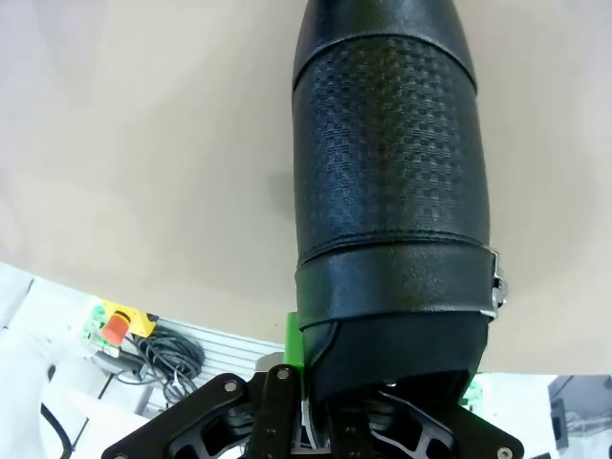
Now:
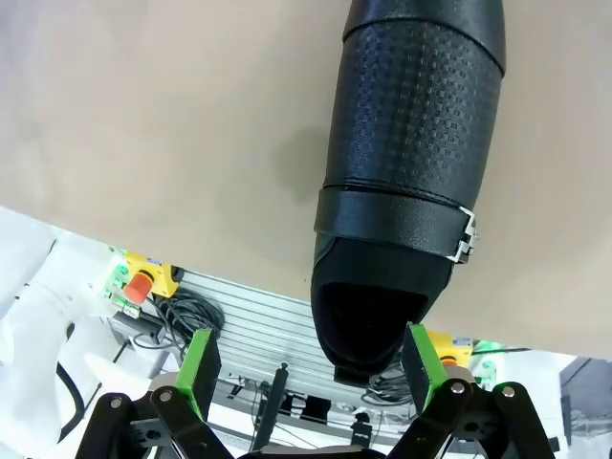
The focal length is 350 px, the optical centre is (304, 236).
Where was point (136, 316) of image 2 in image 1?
[116, 355]
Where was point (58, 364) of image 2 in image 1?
[42, 405]
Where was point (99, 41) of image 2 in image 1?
[53, 91]
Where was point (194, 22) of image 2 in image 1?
[142, 70]
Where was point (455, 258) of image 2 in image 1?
moved
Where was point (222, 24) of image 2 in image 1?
[169, 72]
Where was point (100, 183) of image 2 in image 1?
[66, 232]
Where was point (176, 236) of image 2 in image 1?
[144, 285]
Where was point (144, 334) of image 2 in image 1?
[127, 371]
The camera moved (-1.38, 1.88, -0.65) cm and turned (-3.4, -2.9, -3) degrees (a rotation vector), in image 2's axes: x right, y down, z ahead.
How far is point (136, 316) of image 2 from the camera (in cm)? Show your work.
Match in image 1: (116, 355)
Lens distortion: too large to triangulate
Depth by eye: about 57.4 cm
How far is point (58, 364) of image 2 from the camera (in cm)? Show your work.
Match in image 1: (42, 405)
Lens distortion: too large to triangulate
Depth by eye: about 46.1 cm
